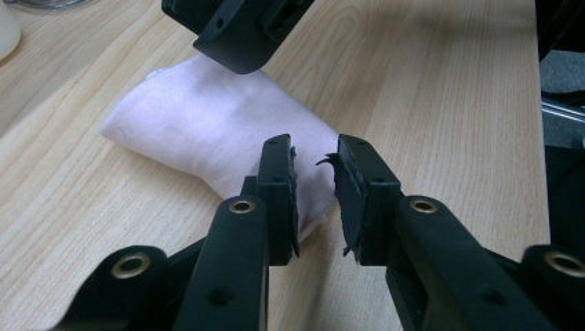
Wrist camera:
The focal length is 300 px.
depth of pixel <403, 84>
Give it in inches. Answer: approximately 6.5 inches
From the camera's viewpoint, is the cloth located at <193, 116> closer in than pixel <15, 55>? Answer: yes
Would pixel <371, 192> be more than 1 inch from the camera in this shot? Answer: yes
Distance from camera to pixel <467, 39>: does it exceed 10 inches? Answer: no
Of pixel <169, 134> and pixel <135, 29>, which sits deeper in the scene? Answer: pixel <135, 29>
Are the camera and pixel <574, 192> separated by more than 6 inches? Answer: yes
